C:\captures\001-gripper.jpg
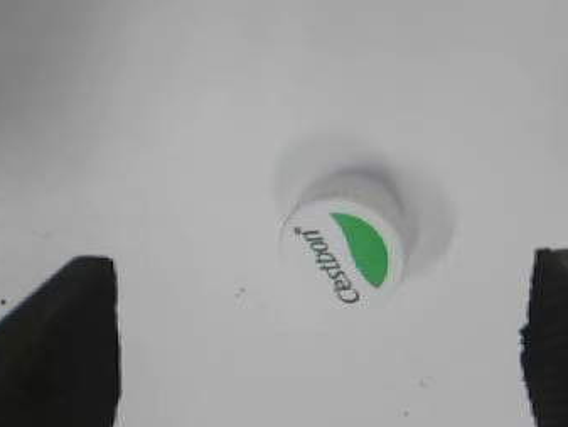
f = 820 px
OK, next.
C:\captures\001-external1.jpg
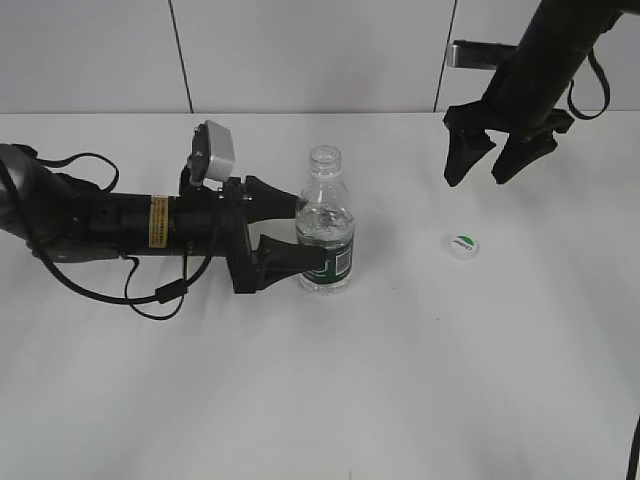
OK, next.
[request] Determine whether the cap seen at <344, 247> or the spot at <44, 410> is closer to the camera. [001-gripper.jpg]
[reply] spot at <44, 410>
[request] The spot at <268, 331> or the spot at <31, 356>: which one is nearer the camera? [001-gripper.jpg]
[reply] spot at <31, 356>
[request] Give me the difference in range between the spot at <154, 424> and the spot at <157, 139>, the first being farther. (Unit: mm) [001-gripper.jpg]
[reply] 40
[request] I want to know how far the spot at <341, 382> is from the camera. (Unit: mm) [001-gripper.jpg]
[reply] 232
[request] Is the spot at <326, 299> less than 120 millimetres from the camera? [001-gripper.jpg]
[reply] no
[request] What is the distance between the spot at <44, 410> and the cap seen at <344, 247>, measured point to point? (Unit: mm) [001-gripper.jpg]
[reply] 123
